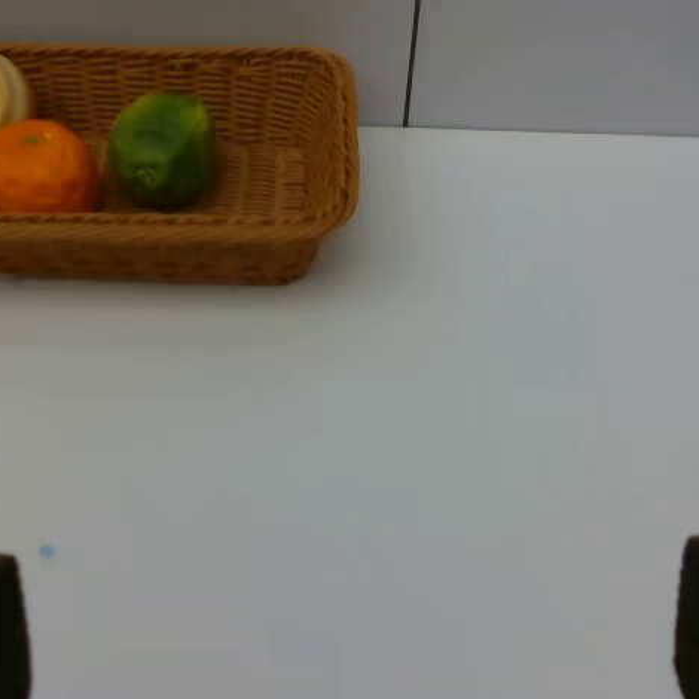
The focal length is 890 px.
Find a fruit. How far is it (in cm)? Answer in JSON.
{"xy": [162, 147], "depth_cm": 54.4}
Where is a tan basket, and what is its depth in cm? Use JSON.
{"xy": [281, 104], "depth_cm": 63.5}
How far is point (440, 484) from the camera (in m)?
0.458
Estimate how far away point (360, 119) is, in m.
0.679
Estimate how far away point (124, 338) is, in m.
0.527
